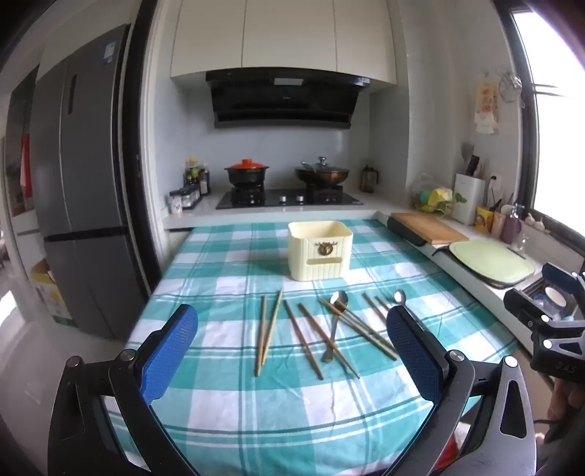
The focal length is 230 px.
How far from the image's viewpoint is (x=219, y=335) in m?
0.41

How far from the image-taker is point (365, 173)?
4.733 ft

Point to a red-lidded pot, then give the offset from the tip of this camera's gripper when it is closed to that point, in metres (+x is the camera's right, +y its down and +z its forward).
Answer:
[246,172], offset (-0.229, -0.401, 1.004)

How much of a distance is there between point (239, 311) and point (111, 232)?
0.86 meters

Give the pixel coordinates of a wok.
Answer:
(321, 173)

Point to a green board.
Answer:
[490,259]

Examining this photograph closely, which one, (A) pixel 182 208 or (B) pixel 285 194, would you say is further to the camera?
(B) pixel 285 194

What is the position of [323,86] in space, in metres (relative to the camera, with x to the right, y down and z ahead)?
(0.195, -0.915, 1.095)

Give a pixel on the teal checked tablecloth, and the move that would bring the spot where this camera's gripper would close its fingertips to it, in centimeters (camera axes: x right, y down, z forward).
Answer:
(226,409), offset (-9.6, 21.7, 13.1)

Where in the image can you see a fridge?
(80, 183)

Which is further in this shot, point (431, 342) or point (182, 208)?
point (182, 208)

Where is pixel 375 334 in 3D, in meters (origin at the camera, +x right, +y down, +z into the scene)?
(0.172, 0.187, 0.411)

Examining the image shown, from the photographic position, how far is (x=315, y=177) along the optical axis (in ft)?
3.79

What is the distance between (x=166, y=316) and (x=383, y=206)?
1.10 meters

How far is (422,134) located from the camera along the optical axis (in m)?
1.01

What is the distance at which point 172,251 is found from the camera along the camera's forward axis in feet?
3.28

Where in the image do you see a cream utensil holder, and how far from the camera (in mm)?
(319,250), 569 mm

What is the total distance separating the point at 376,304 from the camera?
1.656ft

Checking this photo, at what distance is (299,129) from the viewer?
138.8 centimetres

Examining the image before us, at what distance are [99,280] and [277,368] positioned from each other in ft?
3.96

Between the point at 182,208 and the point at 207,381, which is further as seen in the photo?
the point at 182,208

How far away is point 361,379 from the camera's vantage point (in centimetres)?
31.6

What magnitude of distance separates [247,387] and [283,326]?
0.530 ft
